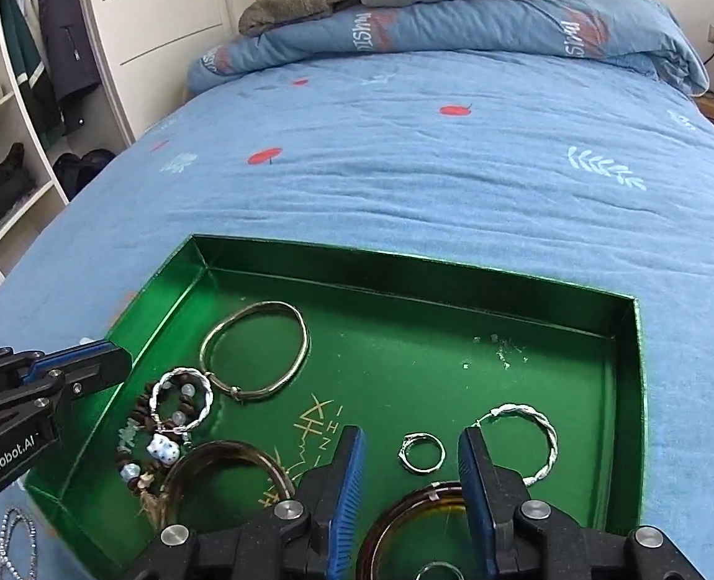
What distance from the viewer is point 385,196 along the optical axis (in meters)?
0.325

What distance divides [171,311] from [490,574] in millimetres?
265

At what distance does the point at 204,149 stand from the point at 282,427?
19.89 inches

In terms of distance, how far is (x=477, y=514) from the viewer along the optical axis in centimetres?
7.1

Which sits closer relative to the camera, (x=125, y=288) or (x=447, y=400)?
(x=447, y=400)

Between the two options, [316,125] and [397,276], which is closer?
[397,276]

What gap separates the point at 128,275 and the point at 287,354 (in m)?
0.221

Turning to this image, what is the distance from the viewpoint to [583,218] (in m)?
0.267

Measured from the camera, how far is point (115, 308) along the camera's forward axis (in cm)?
29.2

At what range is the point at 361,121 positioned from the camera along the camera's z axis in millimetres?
479

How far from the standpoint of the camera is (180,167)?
1.671 ft

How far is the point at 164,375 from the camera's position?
0.669 feet

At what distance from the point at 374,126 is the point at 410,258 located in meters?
0.314

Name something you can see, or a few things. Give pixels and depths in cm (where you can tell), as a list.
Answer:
- green tray (626, 410): 13.4 cm
- bed (464, 174): 33.5 cm
- silver bangle (253, 348)
- beaded bracelet (144, 447)

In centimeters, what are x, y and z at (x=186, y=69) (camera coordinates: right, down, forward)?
(-75.2, -94.8, 132.4)

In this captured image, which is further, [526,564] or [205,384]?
[205,384]

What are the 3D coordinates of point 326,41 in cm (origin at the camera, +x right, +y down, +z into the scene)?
(-11.0, -70.4, 91.7)

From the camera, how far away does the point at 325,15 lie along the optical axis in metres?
0.900
